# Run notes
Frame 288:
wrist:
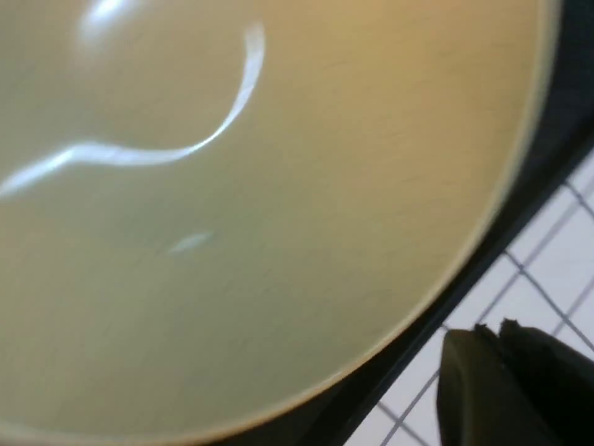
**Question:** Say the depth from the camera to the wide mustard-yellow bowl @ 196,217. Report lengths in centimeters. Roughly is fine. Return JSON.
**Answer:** {"answer_cm": 19}

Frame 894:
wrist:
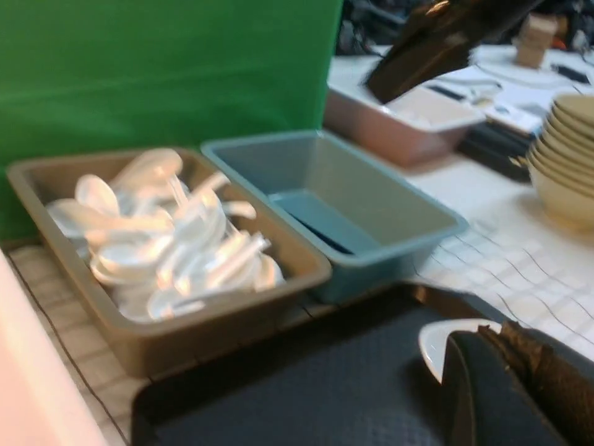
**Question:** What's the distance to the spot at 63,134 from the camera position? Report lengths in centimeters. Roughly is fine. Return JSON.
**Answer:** {"answer_cm": 63}

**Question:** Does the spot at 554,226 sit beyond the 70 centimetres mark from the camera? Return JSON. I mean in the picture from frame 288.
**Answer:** {"answer": false}

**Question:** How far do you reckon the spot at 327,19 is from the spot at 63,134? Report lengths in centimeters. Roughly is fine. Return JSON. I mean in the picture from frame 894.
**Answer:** {"answer_cm": 40}

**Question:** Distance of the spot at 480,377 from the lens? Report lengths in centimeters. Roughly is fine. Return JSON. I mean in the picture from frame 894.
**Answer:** {"answer_cm": 10}

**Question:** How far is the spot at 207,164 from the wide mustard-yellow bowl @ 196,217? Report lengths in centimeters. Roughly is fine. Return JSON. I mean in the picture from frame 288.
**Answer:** {"answer_cm": 2}

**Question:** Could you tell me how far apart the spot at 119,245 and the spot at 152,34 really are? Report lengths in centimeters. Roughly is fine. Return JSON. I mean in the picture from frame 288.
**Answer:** {"answer_cm": 7}

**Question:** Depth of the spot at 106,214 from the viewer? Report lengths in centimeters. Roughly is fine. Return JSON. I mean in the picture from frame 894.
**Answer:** {"answer_cm": 61}

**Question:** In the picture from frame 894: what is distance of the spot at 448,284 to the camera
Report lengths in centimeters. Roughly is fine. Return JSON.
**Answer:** {"answer_cm": 75}

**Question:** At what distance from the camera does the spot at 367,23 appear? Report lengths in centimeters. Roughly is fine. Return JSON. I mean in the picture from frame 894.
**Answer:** {"answer_cm": 228}

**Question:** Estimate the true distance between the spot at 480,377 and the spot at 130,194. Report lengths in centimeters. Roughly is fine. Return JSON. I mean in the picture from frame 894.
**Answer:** {"answer_cm": 63}

